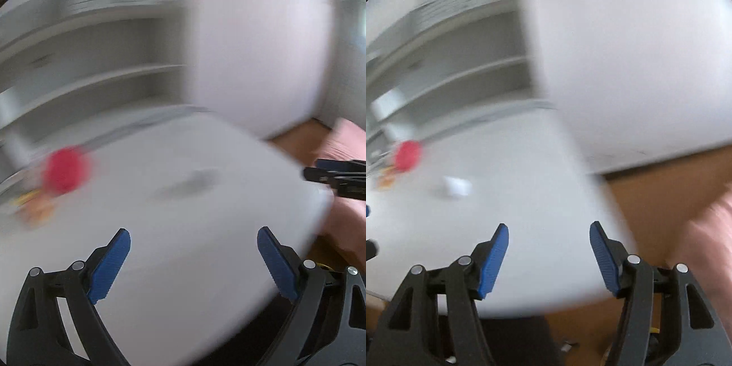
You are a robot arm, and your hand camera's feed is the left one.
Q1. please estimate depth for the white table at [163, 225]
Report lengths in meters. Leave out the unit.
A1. 0.212

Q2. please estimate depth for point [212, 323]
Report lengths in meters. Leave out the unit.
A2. 0.131

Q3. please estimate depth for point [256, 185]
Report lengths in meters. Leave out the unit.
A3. 0.258

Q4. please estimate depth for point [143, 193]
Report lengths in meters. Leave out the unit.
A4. 0.247

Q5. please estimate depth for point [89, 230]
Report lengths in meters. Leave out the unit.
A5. 0.202

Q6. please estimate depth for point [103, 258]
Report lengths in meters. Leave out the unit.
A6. 0.074

